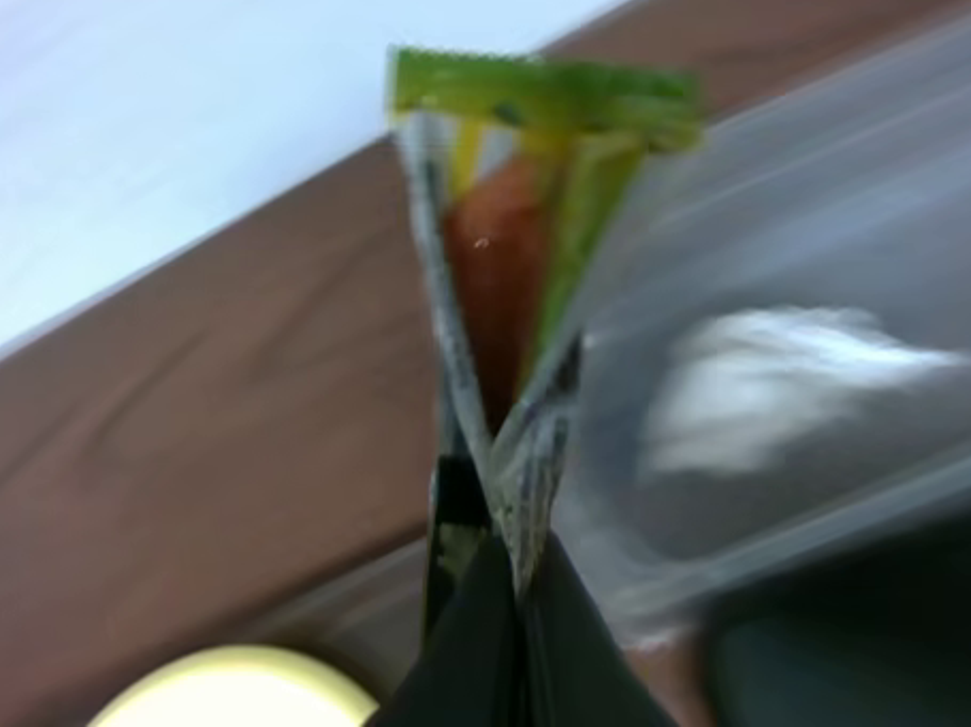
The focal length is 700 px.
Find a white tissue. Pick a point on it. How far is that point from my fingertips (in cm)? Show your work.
Where the fingertips would meet: at (504, 594), depth ~ 9.5 cm
White tissue: at (775, 372), depth ~ 24.8 cm
Ahead = object depth - fingertip depth = 24.8 - 9.5 = 15.3 cm
Right of the fingertips ~ 9.7 cm
Down from the fingertips ~ -2.3 cm
Total distance = sqrt(ahead**2 + right**2 + down**2) = sqrt(15.3**2 + 9.7**2 + (-2.3)**2) = 18.3 cm
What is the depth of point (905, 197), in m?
0.316
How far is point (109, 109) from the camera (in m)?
0.337
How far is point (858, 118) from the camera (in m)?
0.350
